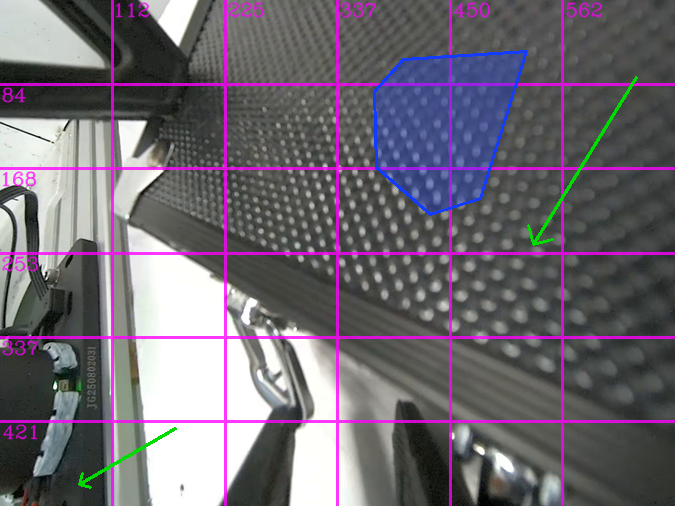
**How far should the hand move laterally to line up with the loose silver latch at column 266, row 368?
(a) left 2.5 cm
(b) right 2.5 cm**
a

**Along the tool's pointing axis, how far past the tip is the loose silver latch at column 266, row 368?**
1.6 cm

